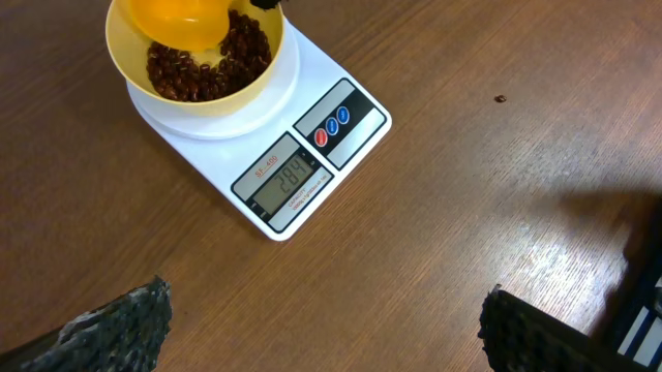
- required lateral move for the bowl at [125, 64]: left
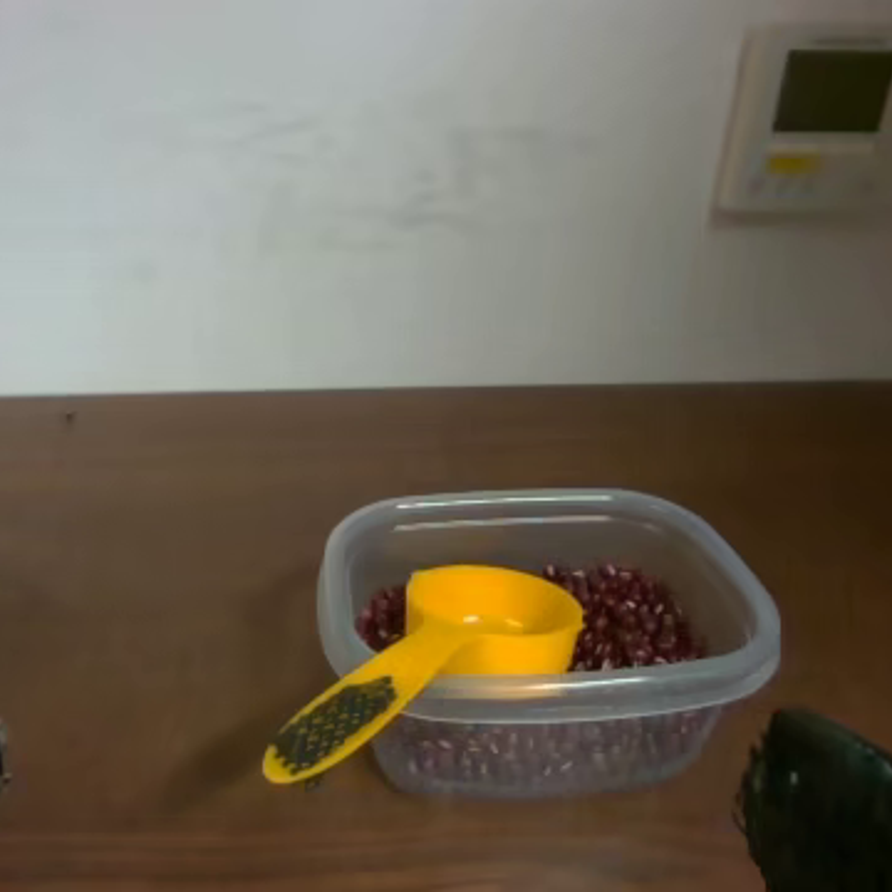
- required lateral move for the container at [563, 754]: right
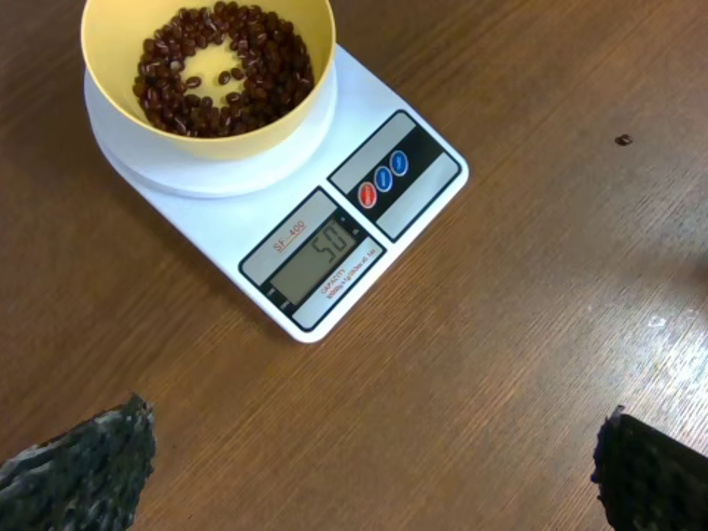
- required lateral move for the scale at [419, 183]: right
